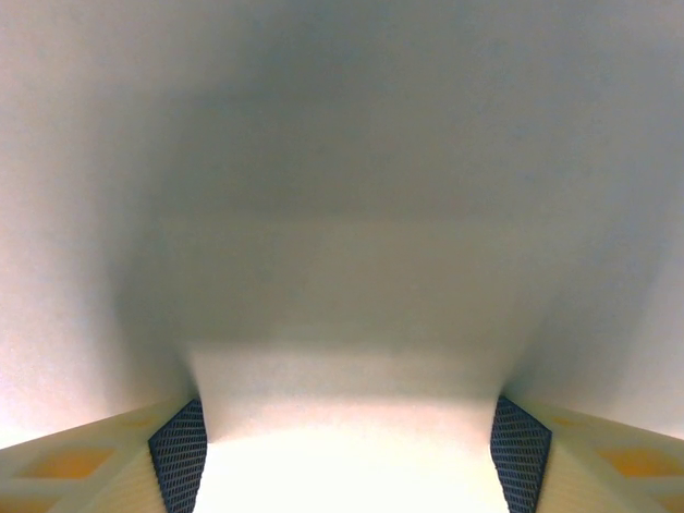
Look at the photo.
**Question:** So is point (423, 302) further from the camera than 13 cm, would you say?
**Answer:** No

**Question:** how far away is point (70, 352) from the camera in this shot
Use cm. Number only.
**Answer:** 8.6

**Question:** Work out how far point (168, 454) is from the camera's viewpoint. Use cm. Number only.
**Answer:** 7.4

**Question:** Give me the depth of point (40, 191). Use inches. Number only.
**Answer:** 2.9

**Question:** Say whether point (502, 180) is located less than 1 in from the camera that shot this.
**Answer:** No

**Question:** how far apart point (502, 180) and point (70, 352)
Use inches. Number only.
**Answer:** 3.5

